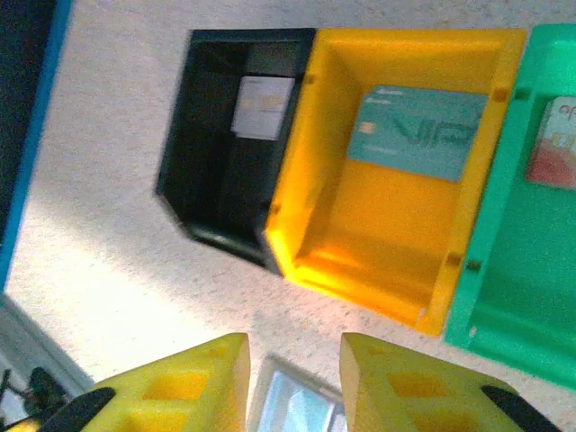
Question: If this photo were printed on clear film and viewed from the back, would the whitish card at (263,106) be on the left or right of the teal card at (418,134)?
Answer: right

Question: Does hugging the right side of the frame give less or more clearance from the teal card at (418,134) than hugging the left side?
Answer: less

